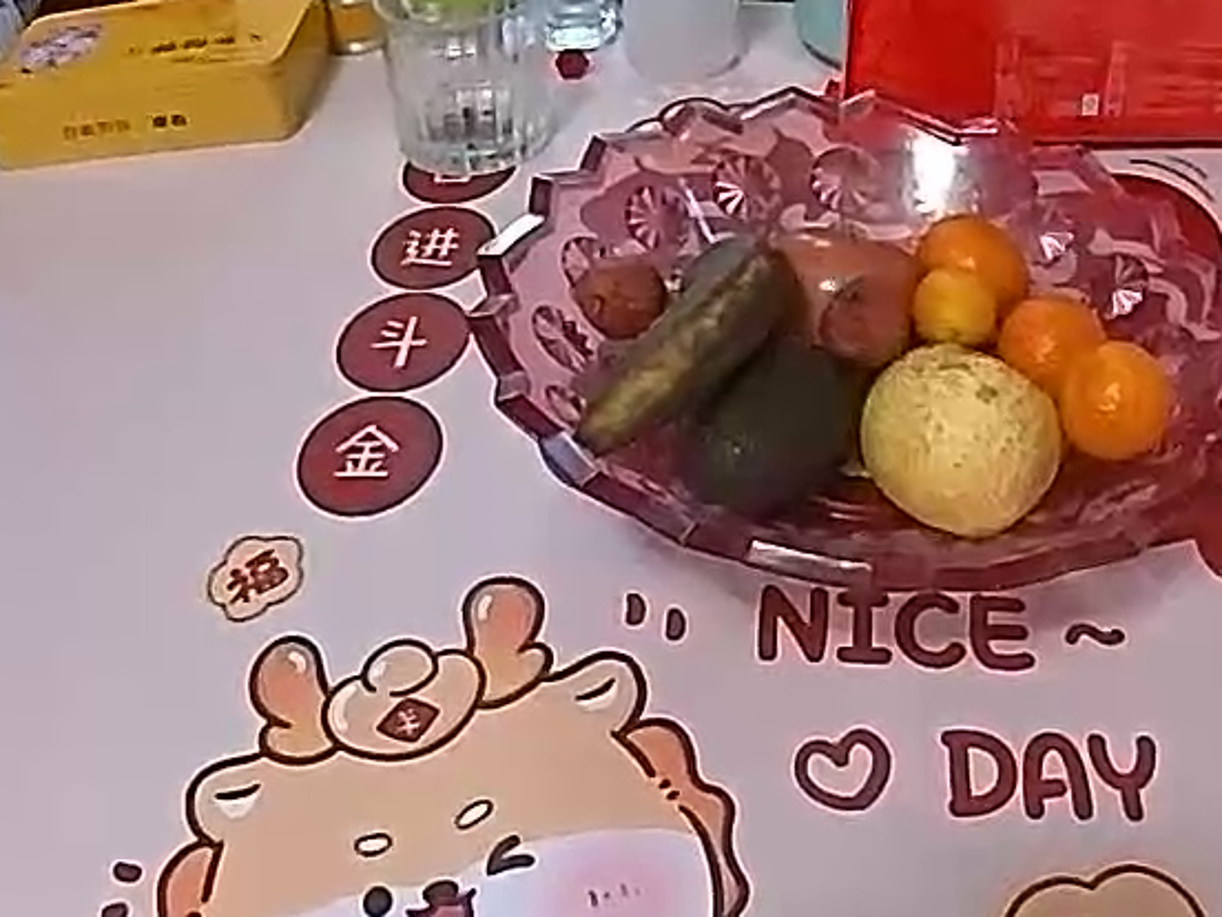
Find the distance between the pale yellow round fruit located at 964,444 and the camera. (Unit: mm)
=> 424 millimetres
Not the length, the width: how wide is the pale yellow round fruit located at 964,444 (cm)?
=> 6.4 centimetres
